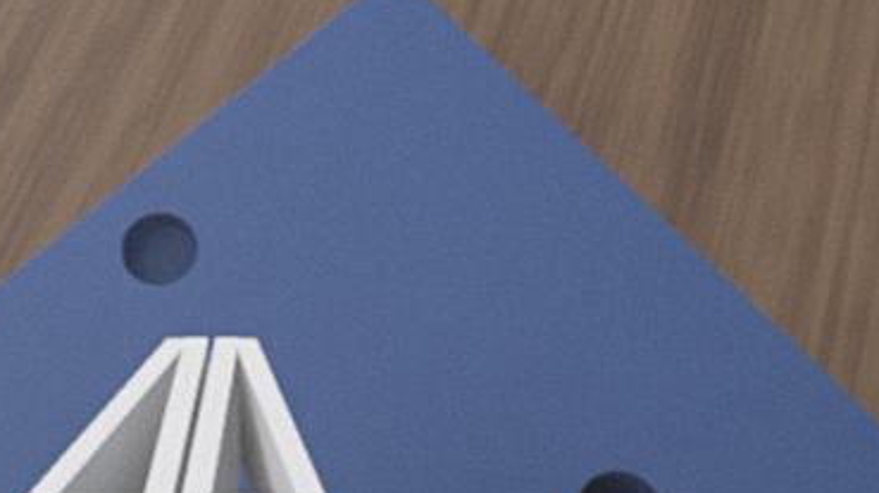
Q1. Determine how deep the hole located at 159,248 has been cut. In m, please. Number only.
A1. 0.007

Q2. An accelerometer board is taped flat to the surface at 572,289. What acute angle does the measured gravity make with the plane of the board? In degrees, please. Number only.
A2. 90

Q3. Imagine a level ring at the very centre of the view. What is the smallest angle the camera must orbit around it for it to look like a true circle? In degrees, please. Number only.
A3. 20

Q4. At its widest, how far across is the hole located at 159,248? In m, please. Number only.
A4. 0.013

